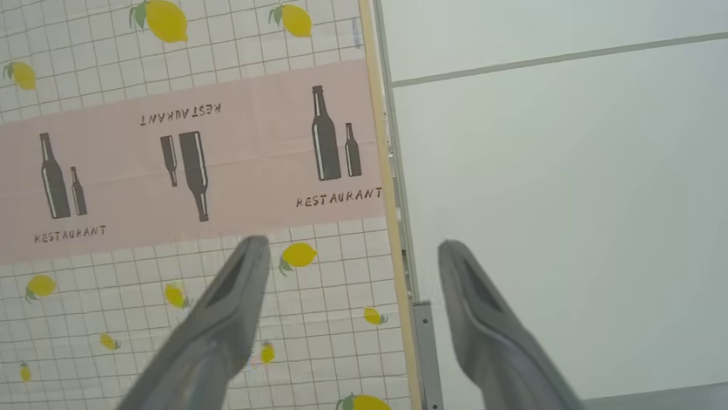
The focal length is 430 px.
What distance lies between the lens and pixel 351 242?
2.832 ft

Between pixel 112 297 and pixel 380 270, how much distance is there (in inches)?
23.07

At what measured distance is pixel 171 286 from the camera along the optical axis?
0.895 meters

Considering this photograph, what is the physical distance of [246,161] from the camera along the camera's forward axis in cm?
86.1

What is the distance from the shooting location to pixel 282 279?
87.8cm

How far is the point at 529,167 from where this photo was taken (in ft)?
3.287

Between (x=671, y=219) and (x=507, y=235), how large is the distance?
362 mm

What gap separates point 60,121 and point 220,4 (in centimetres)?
42.1

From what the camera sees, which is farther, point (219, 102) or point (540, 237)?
point (540, 237)

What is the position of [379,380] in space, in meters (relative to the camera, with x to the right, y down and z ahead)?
(0.033, 0.361, 0.884)

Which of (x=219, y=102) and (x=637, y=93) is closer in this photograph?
(x=219, y=102)

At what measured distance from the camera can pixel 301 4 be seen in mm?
829

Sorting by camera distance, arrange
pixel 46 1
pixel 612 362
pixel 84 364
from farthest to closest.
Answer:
pixel 612 362 > pixel 84 364 > pixel 46 1

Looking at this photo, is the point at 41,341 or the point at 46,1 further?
the point at 41,341

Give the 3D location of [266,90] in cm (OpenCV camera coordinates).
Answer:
(-19.2, -22.7, 84.6)

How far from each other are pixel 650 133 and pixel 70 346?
4.537 feet

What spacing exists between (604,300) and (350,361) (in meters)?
0.608

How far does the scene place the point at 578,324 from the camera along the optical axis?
1028mm

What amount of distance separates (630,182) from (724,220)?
22.6 cm

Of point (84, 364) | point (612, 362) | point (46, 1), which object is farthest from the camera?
point (612, 362)

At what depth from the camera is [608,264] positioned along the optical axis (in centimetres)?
101.2

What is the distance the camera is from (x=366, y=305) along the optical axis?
872 mm

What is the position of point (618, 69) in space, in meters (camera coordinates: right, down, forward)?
(0.561, -0.298, 0.973)
